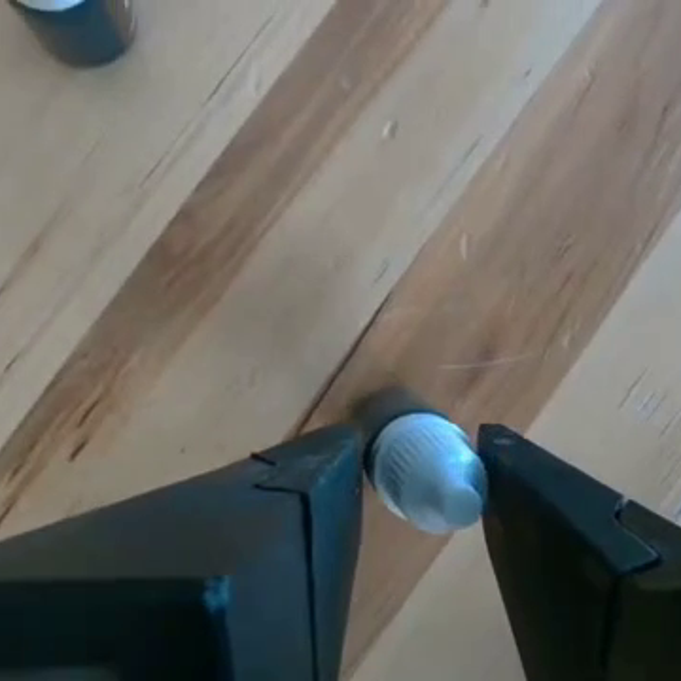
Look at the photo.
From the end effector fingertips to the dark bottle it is 9.4 cm.
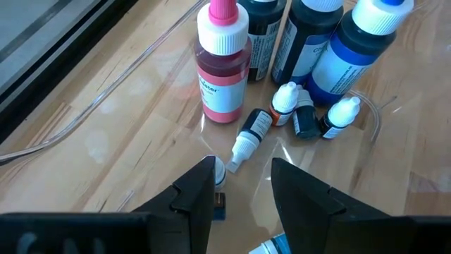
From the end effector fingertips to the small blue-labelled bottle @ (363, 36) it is 10.4 cm.
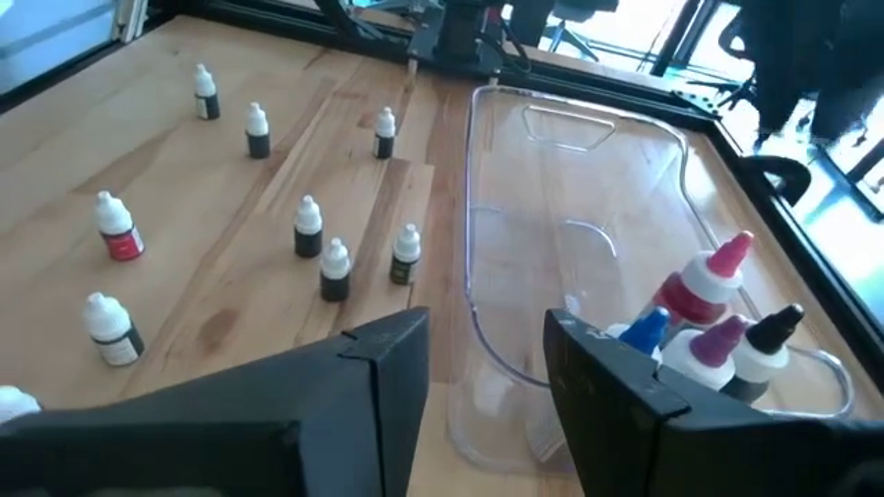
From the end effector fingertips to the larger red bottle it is 18.7 cm.
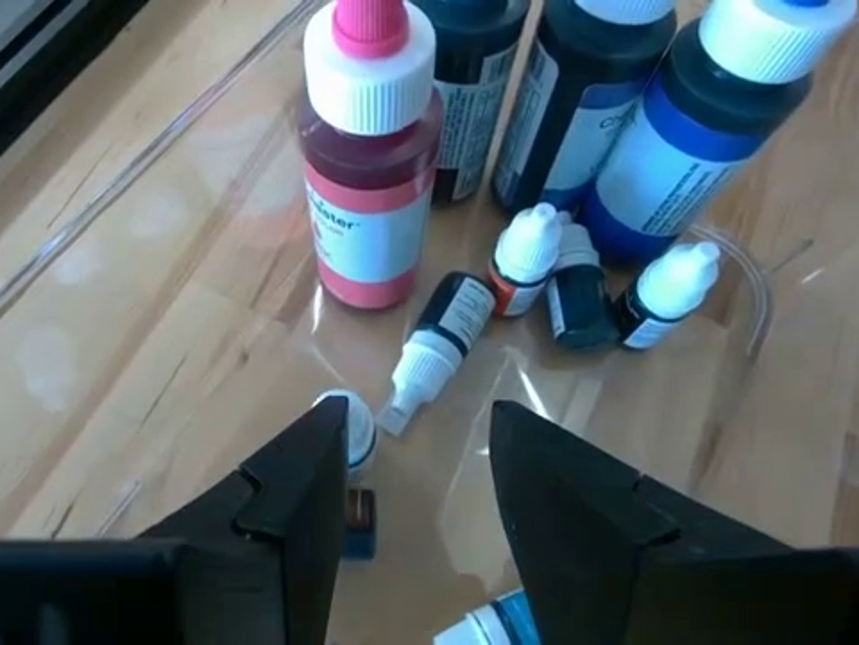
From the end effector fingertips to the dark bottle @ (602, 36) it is 10.4 cm.
